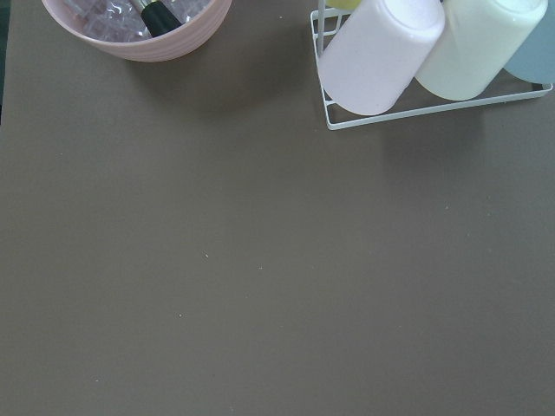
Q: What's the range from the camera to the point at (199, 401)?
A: Roughly 39.9 centimeters.
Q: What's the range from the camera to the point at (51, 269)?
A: Roughly 43.1 centimeters.
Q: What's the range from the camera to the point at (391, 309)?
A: Roughly 39.6 centimeters.
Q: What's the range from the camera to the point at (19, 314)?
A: Roughly 42.7 centimeters.
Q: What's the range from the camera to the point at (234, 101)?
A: Roughly 44.1 centimeters.
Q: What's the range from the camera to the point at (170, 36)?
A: Roughly 35.9 centimeters.
